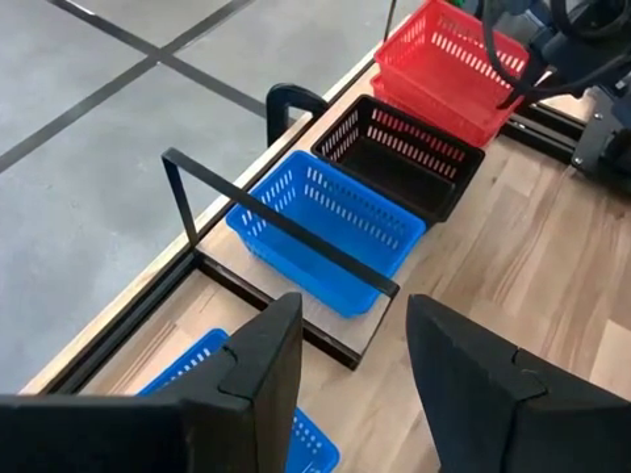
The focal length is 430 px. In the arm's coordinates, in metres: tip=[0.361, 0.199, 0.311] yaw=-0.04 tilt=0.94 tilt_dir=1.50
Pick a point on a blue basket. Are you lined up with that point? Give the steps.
Blue basket: at (308, 191)
Where the gripper would land if lowered straight down: (322, 457)
Gap right in the picture: about -0.016 m
Gap up in the picture: about 0.259 m
Picture right, in the arm's axes = (cos(yaw), sin(yaw)) = (cos(-0.04), sin(-0.04)) = (0.999, -0.040)
Picture up, in the arm's axes = (-sin(yaw), cos(yaw)) = (0.040, 0.999)
Move = gap right * picture right + gap up * picture up = -0.016 * (0.999, -0.040) + 0.259 * (0.040, 0.999) = (-0.006, 0.259) m
Goal = tip + move = (0.361, 0.199) + (-0.006, 0.259) = (0.355, 0.458) m
Distance to move = sqrt((-0.006)^2 + 0.259^2) = 0.259 m
Lined up (within 0.02 m)? 0.259 >= 0.02, so no
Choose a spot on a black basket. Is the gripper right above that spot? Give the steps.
Black basket: at (397, 153)
Where the gripper would land if lowered straight down: (322, 457)
Gap right in the picture: about 0.091 m
Gap up in the picture: about 0.333 m
Picture right, in the arm's axes = (cos(yaw), sin(yaw)) = (cos(-0.04), sin(-0.04)) = (0.999, -0.040)
Picture up, in the arm's axes = (-sin(yaw), cos(yaw)) = (0.040, 0.999)
Move = gap right * picture right + gap up * picture up = 0.091 * (0.999, -0.040) + 0.333 * (0.040, 0.999) = (0.104, 0.329) m
Goal = tip + move = (0.361, 0.199) + (0.104, 0.329) = (0.465, 0.528) m
Distance to move = sqrt(0.104^2 + 0.329^2) = 0.345 m
Lined up (within 0.02 m)? 0.345 >= 0.02, so no
